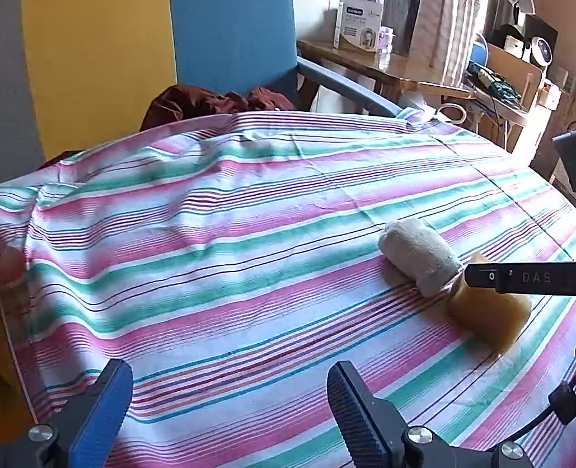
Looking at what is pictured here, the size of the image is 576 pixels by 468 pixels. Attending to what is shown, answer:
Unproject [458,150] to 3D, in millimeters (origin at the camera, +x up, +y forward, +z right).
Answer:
(167, 602, 338)

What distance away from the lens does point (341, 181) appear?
0.420 meters

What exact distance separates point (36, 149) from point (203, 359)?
801mm

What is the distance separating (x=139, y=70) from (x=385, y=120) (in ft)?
1.950

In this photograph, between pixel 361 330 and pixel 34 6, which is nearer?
pixel 361 330

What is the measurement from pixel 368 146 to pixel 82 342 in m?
0.468

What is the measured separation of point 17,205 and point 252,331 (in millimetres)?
295

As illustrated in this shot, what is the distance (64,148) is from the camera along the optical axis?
72.4 cm

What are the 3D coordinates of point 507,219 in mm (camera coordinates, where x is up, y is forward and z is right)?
(31, 441, 333)

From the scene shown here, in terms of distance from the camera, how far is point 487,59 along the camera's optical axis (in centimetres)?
167.5

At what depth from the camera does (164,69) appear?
77.4cm

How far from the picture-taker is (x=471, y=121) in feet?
5.313

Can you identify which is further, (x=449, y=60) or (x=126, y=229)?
(x=449, y=60)

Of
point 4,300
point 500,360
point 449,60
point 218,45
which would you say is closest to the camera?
point 4,300

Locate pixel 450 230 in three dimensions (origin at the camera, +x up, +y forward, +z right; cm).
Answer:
(0.9, 38.7, 20.0)

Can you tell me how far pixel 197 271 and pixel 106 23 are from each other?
2.481ft

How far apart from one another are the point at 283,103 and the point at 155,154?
20.31 inches

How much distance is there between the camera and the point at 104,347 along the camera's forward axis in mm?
201

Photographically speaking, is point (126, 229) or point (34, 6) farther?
point (34, 6)

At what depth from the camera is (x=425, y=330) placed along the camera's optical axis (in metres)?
0.264

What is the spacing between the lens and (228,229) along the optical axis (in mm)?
316

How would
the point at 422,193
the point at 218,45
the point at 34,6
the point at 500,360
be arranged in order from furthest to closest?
the point at 218,45 > the point at 34,6 > the point at 422,193 > the point at 500,360

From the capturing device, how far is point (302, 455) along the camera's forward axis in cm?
17.1
